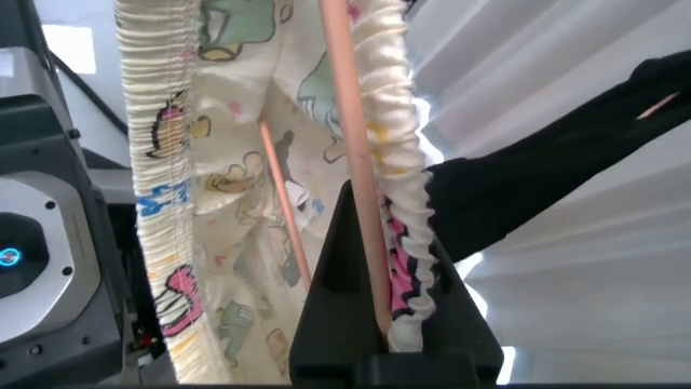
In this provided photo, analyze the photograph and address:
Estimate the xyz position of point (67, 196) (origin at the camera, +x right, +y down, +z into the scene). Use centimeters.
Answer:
(-25.6, 0.2, 32.0)

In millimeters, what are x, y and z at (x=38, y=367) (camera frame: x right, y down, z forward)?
(-254, 145, 286)

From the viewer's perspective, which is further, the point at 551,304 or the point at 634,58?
the point at 551,304

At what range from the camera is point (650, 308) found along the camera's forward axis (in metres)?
0.882

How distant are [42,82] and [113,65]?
83.4 cm

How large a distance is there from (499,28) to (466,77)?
7.47 inches

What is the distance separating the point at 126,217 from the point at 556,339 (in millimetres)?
1314

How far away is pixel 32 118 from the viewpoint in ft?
1.036

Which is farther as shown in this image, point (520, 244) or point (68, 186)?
point (520, 244)

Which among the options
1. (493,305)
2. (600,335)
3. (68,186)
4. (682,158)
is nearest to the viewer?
(68,186)

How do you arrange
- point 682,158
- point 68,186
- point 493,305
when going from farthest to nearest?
1. point 493,305
2. point 682,158
3. point 68,186

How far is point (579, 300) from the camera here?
3.458ft

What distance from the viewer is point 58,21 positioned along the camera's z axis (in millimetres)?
987

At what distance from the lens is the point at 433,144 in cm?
143.5

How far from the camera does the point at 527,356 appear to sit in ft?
4.117

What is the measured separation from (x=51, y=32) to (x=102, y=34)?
0.394ft

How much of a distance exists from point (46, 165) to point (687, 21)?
1.132 meters

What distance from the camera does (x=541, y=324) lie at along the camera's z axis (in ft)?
3.898

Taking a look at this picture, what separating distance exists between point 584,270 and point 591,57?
1.982ft

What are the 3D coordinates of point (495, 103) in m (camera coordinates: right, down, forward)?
(0.512, -0.306, 1.165)

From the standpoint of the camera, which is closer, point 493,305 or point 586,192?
point 586,192

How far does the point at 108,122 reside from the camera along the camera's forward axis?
0.967 metres

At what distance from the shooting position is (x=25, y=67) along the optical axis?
31.4 centimetres
